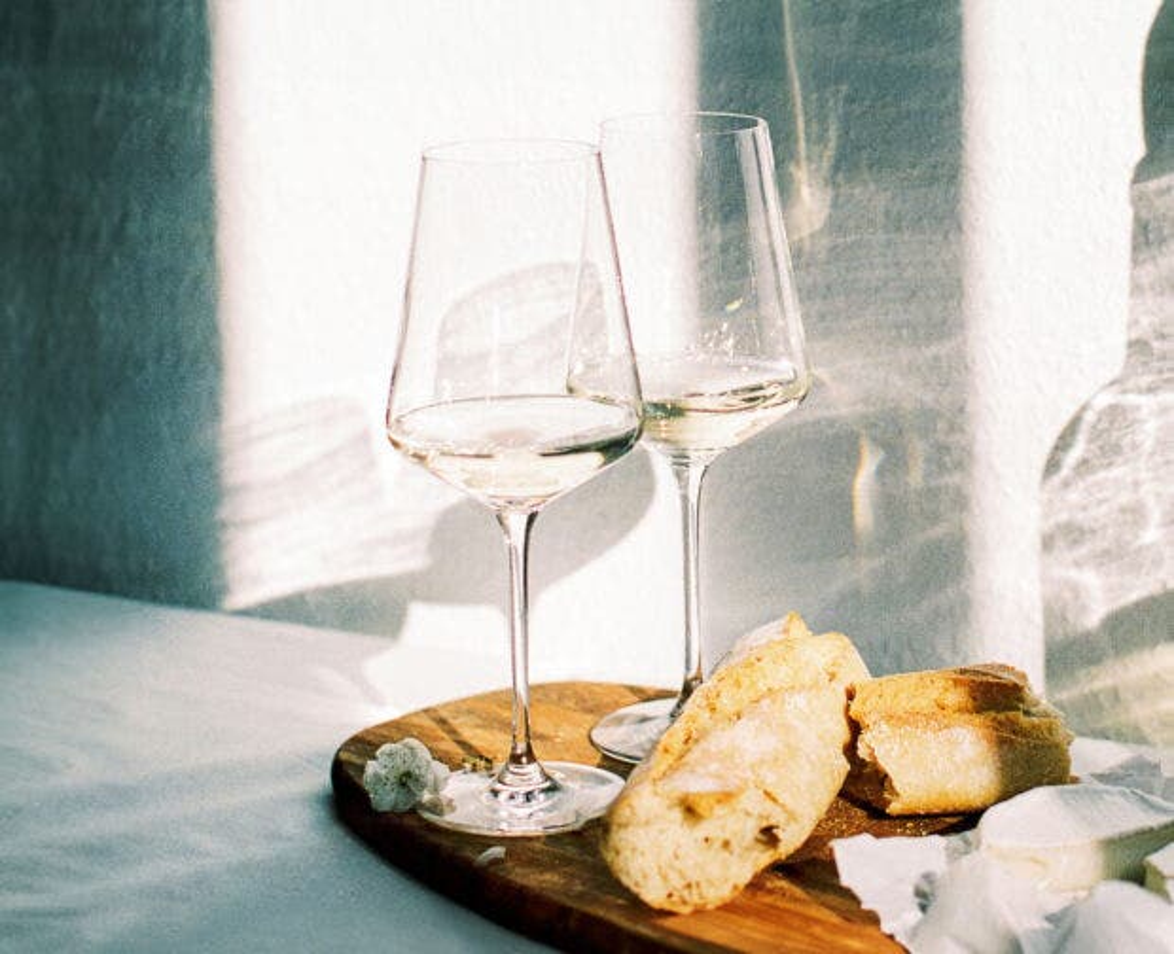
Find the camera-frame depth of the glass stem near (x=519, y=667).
33.5 inches
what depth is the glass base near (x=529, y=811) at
33.4 inches
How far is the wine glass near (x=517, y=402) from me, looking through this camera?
31.8 inches
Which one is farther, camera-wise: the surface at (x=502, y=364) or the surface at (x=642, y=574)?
The surface at (x=642, y=574)
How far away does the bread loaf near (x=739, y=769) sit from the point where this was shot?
30.7 inches
